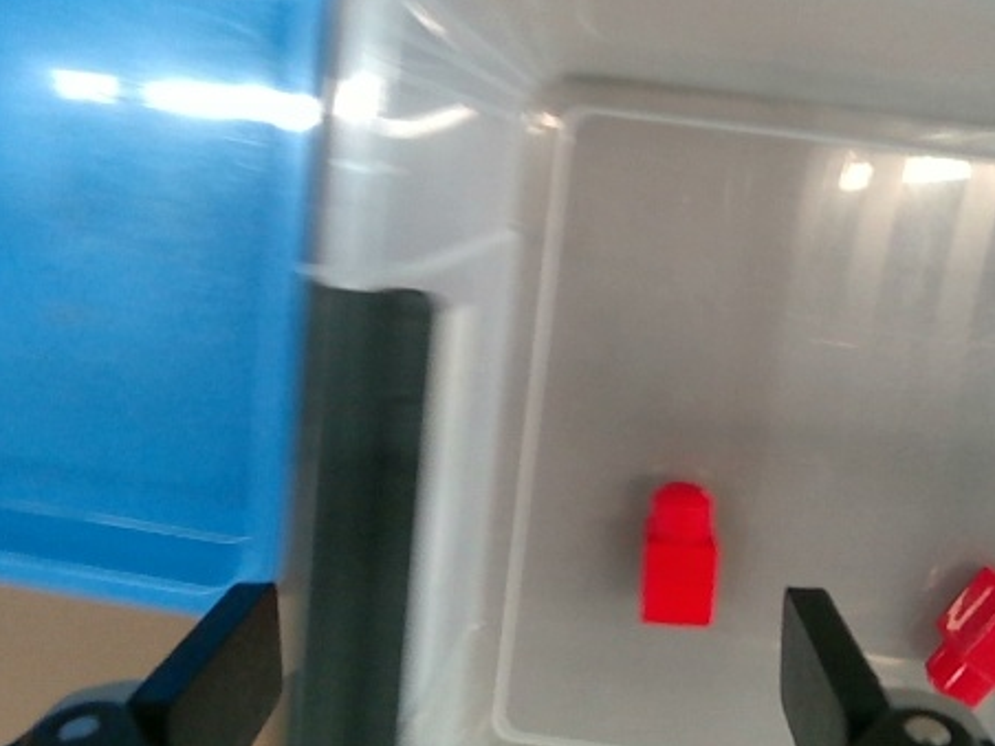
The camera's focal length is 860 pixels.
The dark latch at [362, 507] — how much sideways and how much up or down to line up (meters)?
Aligning the claw with the dark latch at [362, 507] in the end effector's frame takes 0.047 m left and 0.008 m up.
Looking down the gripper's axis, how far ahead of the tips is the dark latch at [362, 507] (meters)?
The forward distance from the fingertips along the tool axis to the dark latch at [362, 507] is 0.056 m.
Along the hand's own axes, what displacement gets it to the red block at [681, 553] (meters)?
Measured from the fingertips in the gripper frame, the red block at [681, 553] lies 0.051 m right, 0.055 m down and 0.191 m forward.
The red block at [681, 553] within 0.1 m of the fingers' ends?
nope
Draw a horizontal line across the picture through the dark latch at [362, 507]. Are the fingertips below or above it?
In the picture, the fingertips are below the dark latch at [362, 507].
